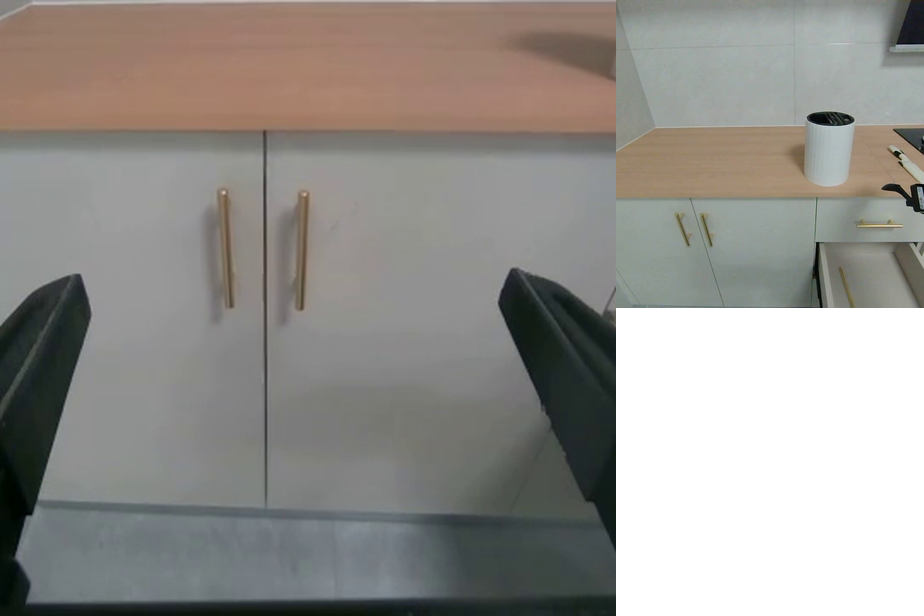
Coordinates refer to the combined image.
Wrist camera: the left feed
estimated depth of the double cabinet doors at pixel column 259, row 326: 71.4 cm
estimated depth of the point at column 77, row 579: 98.9 cm
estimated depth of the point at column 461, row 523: 112.4 cm
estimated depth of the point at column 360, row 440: 86.8 cm
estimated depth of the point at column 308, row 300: 68.8 cm
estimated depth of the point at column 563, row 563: 107.1 cm
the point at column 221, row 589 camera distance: 99.3 cm
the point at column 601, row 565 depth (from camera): 107.0 cm
